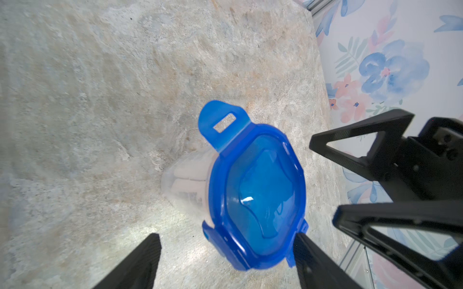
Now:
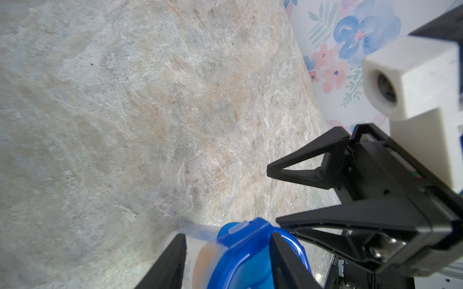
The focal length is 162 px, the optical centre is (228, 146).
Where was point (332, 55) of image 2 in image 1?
[355, 86]
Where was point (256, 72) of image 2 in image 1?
[275, 78]
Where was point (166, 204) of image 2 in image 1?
[159, 159]
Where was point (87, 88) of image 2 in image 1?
[121, 35]
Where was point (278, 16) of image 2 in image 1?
[307, 39]
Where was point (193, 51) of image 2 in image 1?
[221, 40]
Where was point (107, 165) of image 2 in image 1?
[118, 102]
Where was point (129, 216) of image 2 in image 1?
[123, 154]
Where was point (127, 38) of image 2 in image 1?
[166, 9]
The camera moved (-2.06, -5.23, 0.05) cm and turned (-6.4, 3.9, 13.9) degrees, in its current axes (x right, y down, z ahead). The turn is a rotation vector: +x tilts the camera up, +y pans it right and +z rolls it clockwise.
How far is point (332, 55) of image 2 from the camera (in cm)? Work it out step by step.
Match in image 1: (355, 86)
Lens distortion: small, but non-square pixels can throw off triangulation
Depth by eye ≈ 50.7 cm
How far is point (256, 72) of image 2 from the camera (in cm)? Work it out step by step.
Match in image 1: (275, 78)
Lens distortion: small
Corrected for the turn = (275, 78) rotated by (6.4, -3.9, -13.9) degrees = (245, 48)
Disparity in y = 48 − 72 = -24 px
Pixels from centre = 48 − 146 = -98 px
Depth = (focal length × move down − pixels from centre × move ahead) ÷ disparity = (162 × (-5.23) − (-98) × 0.05) ÷ (-24) = (-847.26 − (-4.9)) ÷ (-24) = -842.36 ÷ (-24) = 35.1 cm
